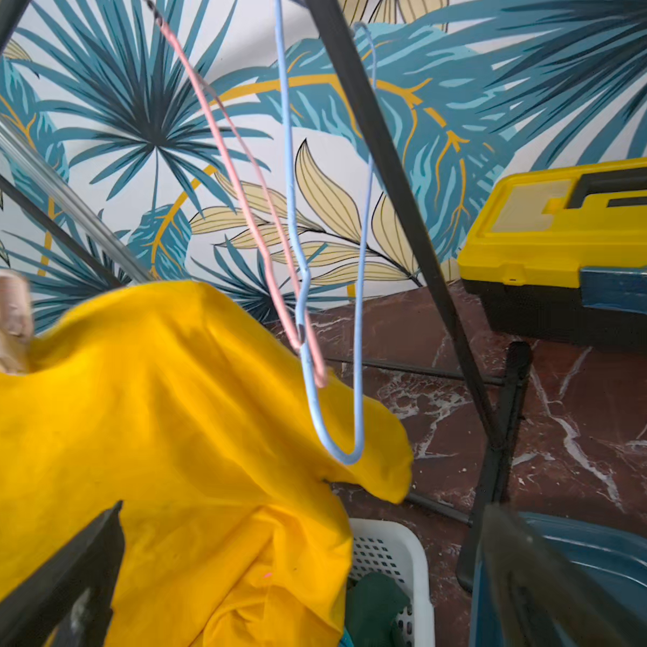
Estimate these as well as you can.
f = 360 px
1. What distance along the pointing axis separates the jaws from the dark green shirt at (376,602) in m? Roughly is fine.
0.16 m
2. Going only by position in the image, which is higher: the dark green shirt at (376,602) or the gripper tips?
the gripper tips
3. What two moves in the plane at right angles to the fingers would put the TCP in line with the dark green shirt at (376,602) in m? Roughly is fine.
0.08 m right; 0.34 m down
